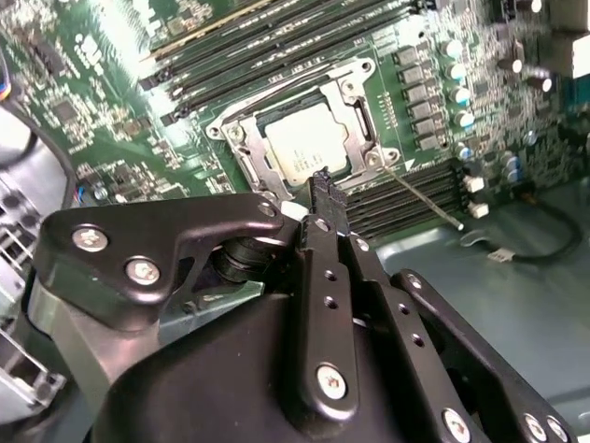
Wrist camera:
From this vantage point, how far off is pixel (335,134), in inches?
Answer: Roughly 8.5 in
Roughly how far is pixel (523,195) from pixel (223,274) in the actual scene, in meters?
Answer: Roughly 0.219 m
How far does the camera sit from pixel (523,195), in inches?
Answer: Roughly 9.5 in
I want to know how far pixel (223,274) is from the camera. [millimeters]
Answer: Roughly 108 mm
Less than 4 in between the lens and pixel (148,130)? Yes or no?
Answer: No
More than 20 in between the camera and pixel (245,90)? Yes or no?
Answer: No
